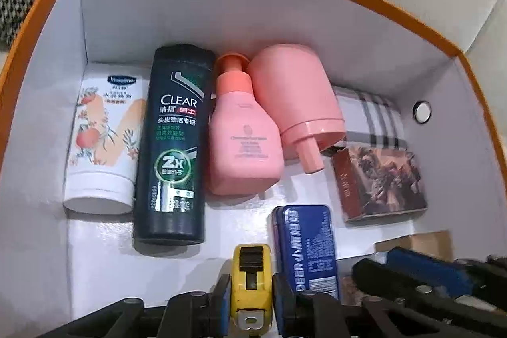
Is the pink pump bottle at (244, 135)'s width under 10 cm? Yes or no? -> yes
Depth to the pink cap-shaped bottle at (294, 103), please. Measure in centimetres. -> 17.9
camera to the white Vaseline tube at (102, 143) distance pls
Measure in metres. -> 0.147
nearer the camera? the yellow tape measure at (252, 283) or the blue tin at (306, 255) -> yellow tape measure
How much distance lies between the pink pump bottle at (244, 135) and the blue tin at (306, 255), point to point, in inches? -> 3.5
